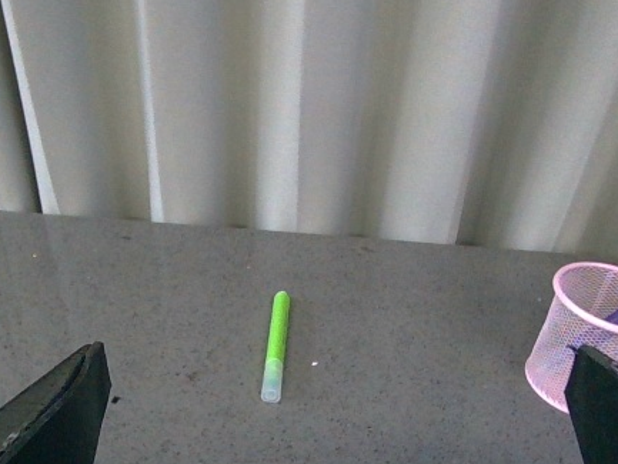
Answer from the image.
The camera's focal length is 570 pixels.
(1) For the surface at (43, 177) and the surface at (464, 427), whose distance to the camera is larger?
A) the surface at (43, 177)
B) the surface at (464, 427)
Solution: A) the surface at (43, 177)
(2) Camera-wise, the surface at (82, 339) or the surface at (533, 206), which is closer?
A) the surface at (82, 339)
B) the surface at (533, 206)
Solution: A) the surface at (82, 339)
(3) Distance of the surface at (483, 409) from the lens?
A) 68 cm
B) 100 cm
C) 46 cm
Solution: C) 46 cm
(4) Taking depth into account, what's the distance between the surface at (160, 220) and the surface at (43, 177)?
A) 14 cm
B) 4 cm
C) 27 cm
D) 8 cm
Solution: A) 14 cm
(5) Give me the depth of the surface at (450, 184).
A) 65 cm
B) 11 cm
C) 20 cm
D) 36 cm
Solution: A) 65 cm
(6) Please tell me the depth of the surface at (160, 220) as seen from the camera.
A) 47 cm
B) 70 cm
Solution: B) 70 cm
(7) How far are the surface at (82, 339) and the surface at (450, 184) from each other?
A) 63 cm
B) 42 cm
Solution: B) 42 cm
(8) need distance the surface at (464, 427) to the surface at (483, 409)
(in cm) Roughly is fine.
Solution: 3 cm
